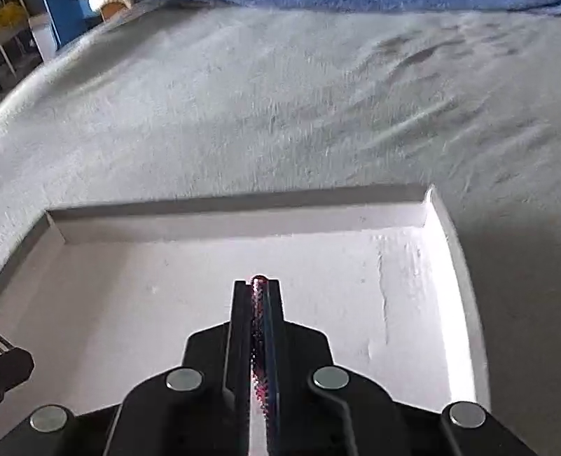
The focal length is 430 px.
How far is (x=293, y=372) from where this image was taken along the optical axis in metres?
0.088

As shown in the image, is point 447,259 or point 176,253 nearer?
point 447,259

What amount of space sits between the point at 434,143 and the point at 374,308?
18.8 cm

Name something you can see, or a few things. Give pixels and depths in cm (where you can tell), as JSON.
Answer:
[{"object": "pink cord", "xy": [259, 349]}, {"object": "tray", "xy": [457, 251], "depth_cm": 21.6}]

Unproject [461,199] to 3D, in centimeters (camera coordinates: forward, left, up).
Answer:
(30.1, -13.5, 1.9)

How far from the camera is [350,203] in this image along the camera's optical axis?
27.1cm

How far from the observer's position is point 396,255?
0.863 ft

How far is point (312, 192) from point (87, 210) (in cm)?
16.8

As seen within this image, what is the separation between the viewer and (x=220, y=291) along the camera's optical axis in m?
0.269

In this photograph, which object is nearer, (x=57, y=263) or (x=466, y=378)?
(x=466, y=378)

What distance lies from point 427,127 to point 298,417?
1.168ft

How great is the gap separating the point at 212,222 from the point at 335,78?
0.886 feet

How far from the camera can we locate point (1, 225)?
364mm

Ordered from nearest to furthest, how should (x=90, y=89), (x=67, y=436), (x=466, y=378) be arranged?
(x=67, y=436)
(x=466, y=378)
(x=90, y=89)

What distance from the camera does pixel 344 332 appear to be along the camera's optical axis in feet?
0.760

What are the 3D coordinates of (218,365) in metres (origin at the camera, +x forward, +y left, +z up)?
(0.090, 0.013, -0.030)

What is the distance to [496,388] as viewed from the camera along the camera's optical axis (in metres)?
0.191

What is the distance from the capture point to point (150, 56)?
26.09 inches
